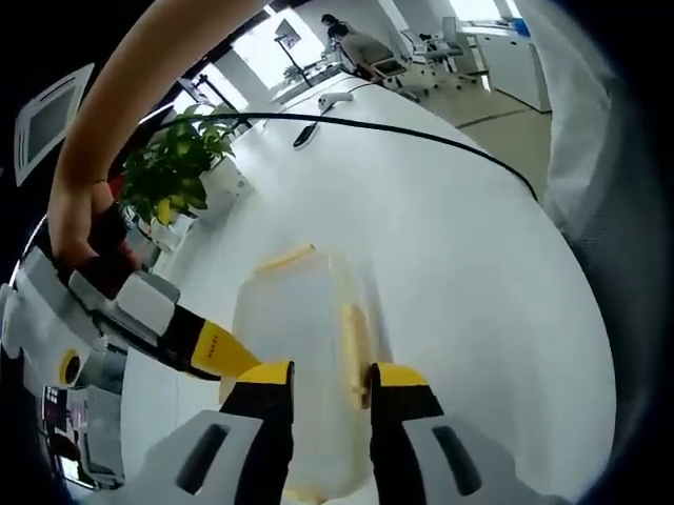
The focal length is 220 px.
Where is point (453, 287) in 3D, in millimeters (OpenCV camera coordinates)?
(103, 23, 171)

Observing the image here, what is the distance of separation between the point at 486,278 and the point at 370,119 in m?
0.440

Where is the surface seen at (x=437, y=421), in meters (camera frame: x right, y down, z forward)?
(0.034, 0.053, 0.053)

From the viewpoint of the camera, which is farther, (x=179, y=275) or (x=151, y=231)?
(x=151, y=231)

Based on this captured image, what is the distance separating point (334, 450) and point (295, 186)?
41.8 centimetres

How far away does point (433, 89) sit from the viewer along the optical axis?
2.101 metres

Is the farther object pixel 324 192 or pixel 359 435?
pixel 324 192

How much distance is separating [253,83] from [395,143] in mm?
5109

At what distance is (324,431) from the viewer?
0.154 meters

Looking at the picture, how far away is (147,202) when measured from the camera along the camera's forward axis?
390 mm

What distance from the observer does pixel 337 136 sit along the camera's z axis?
1.510 ft

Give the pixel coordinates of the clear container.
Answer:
(300,347)

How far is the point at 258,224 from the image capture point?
0.407 meters

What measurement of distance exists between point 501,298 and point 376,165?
0.261 m

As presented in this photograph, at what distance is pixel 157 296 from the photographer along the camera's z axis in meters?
0.085

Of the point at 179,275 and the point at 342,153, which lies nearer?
the point at 342,153

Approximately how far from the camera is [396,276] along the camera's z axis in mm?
207

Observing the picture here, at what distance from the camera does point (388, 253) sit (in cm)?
22.6
